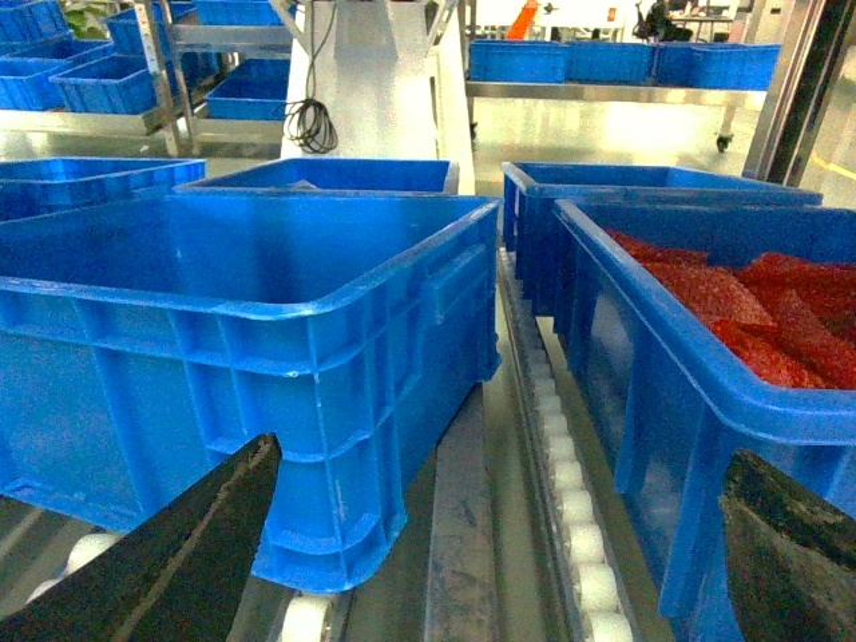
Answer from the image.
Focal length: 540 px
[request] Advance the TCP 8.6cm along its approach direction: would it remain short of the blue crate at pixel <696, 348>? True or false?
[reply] True
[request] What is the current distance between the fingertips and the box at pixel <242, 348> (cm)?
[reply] 16.7cm
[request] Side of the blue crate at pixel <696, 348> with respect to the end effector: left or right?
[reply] Right
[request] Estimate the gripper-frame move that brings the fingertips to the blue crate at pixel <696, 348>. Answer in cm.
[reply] 10.3cm to the right / 5.3cm down / 12.4cm forward
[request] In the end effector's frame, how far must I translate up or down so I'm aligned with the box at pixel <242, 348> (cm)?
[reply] 5.5cm down
